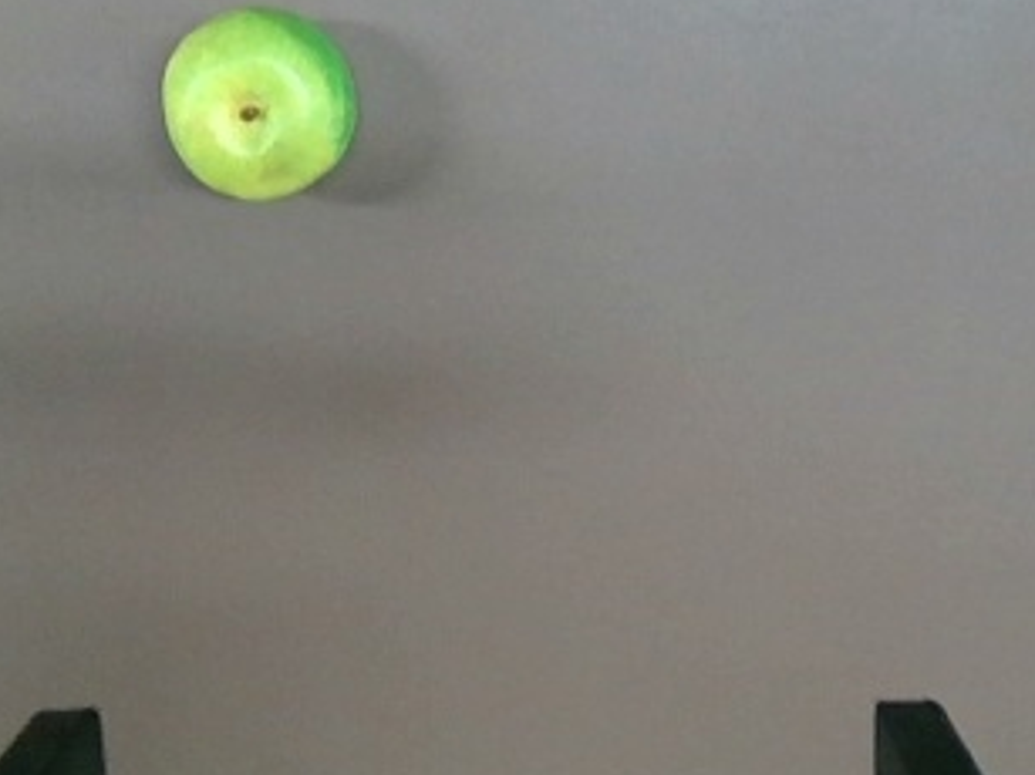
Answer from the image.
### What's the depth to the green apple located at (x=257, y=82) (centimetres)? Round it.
53 cm

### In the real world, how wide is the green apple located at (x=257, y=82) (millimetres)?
78 mm

